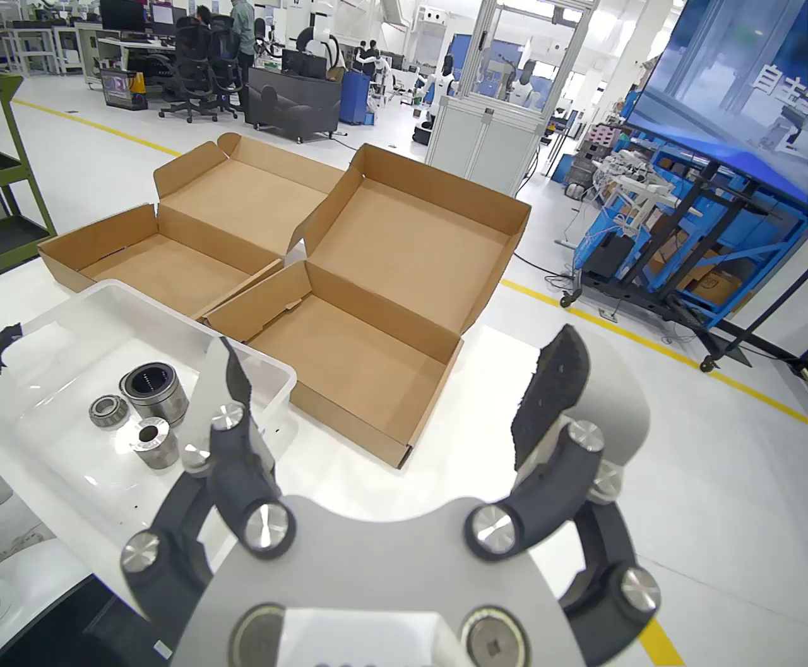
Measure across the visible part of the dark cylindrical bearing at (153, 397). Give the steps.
Actual span: about 5.4 cm
Edges: (136, 410), (177, 379)
Span in the image = sqrt((177 - 136)^2 + (410 - 379)^2) = 51 px
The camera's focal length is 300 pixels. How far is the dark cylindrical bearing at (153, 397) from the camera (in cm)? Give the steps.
Depth = focal length * actual span / span in the image = 300 * 5.4 / 51 = 31.8 cm
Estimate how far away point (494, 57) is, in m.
2.315
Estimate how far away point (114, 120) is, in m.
2.481
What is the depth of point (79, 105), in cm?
265.1
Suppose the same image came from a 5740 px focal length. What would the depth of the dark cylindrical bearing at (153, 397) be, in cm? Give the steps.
Depth = focal length * actual span / span in the image = 5740 * 5.4 / 51 = 607.8 cm
